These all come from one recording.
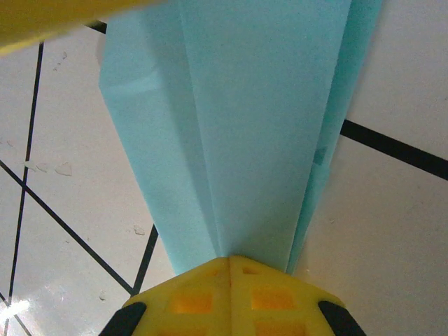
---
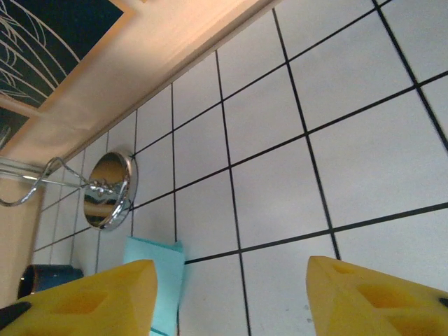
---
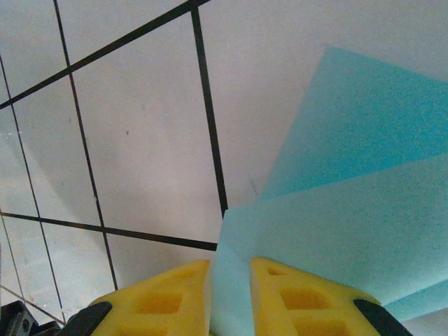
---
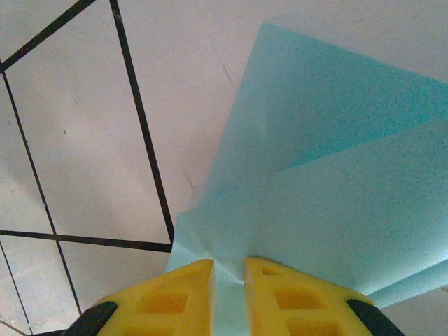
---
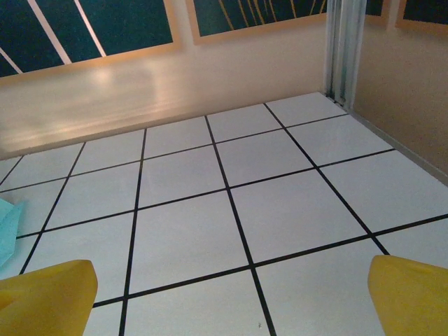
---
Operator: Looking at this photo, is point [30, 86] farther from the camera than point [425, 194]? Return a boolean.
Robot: true
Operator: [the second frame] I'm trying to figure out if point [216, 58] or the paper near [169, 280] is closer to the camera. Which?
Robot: paper near [169, 280]
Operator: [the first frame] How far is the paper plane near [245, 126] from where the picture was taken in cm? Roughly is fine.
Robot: 8
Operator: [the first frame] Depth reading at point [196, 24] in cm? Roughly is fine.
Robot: 8
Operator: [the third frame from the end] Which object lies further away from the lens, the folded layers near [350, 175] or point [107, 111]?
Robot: point [107, 111]
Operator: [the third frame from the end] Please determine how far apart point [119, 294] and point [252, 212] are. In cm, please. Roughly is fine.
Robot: 5
